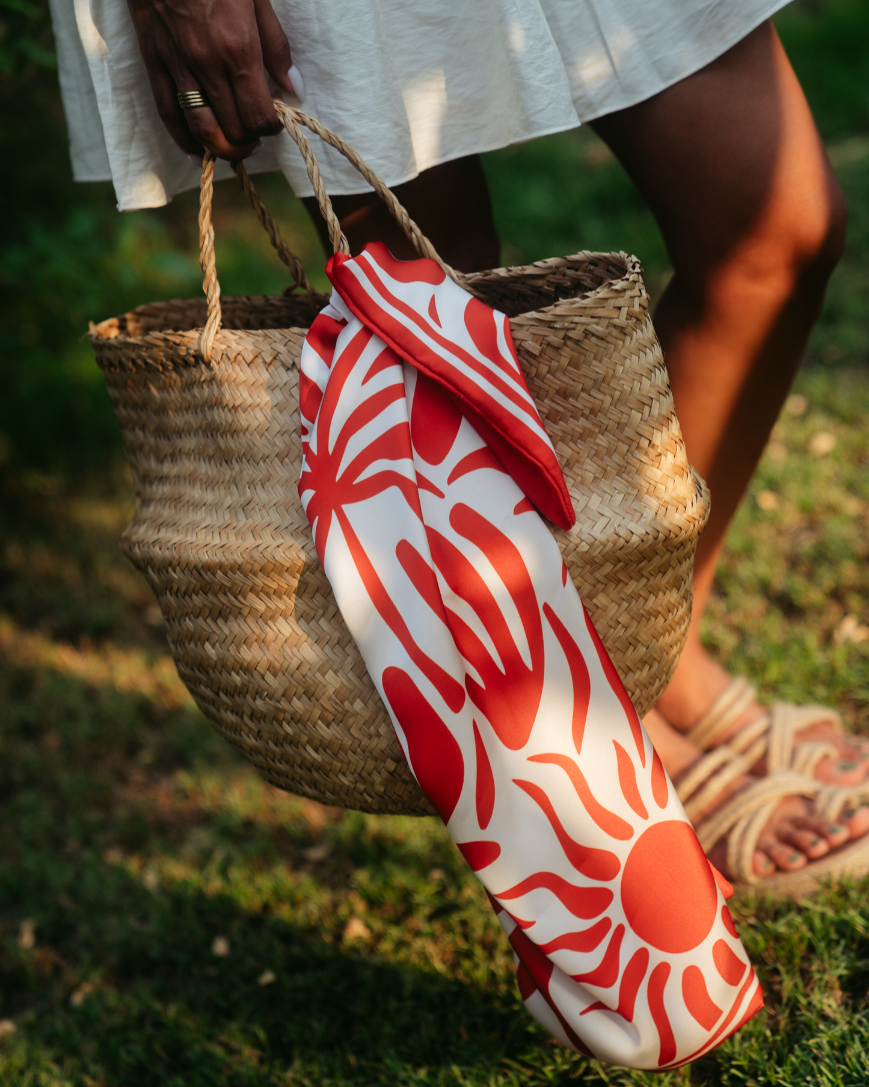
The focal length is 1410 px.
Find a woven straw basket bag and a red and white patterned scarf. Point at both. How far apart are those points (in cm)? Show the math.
Woven straw basket bag: at (264, 538), depth: about 85.2 cm
Red and white patterned scarf: at (507, 669), depth: about 80.6 cm
Offset in the image plane: about 16.3 cm
Depth offset = 85.2 - 80.6 = 4.6 cm
Total distance = sqrt(offset in the image plane^2 + depth offset^2) = sqrt(16.3^2 + 4.6^2) = 16.9 cm
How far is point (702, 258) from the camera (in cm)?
97.4
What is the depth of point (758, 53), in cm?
93.9
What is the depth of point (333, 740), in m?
0.84
